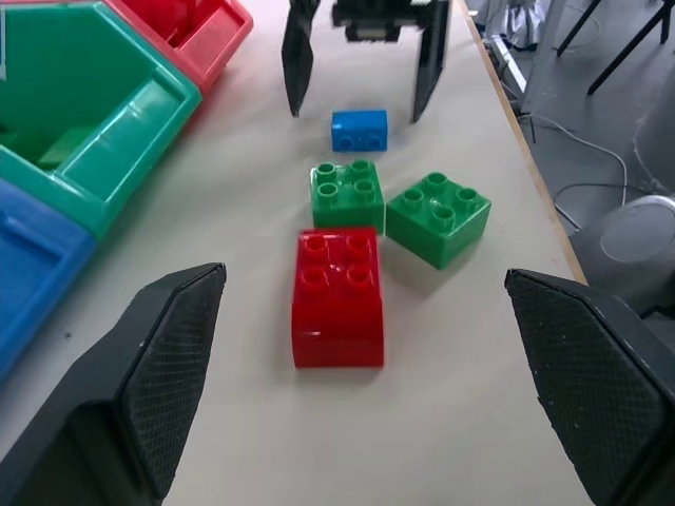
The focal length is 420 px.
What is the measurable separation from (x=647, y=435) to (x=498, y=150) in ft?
0.644

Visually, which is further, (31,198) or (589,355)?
(31,198)

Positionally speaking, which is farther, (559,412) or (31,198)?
(31,198)

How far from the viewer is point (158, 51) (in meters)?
0.238

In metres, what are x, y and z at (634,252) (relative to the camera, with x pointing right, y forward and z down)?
(0.253, 0.347, -0.002)

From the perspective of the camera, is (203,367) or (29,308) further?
(29,308)

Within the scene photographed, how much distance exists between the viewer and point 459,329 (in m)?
0.156

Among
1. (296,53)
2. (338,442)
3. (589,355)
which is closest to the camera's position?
(589,355)

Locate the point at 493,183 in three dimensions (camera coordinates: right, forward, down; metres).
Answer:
(0.080, 0.212, -0.036)

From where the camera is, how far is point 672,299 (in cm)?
32.2

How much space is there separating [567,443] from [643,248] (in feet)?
1.127

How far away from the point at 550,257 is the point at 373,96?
0.167 m

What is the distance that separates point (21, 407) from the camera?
5.95 inches

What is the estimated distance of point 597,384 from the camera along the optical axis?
0.226ft

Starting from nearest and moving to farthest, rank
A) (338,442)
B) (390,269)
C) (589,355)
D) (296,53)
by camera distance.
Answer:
1. (589,355)
2. (338,442)
3. (390,269)
4. (296,53)

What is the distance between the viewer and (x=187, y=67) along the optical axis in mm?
253

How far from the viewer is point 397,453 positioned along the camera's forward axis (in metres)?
0.127

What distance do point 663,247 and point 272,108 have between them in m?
0.324

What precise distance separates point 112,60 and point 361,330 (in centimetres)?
21.2

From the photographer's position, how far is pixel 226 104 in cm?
29.8

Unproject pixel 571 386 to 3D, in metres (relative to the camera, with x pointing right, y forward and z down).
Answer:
(0.043, 0.076, 0.024)

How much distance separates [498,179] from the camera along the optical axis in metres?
0.214

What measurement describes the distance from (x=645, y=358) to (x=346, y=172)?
0.160 m
